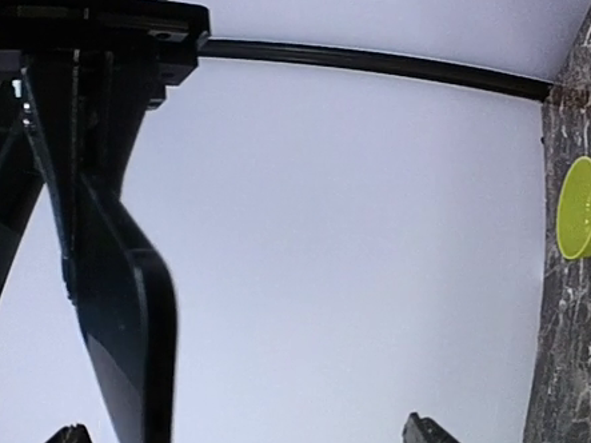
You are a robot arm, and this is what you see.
From the camera, how far is point <232, 266>?
Answer:
74.6 centimeters
Quick one: depth of point <367, 92>?
Answer:
84.9 centimeters
What is the depth value of point <290, 206>?
Answer:
77.6 centimeters
camera to point <70, 307> distance pls
Answer:
73.3 centimeters
Would you say point <400, 104> lies more than 40 centimeters from where the camera is?
Answer:
Yes
Estimate depth: point <250, 359>.
Answer:
68.5 centimeters
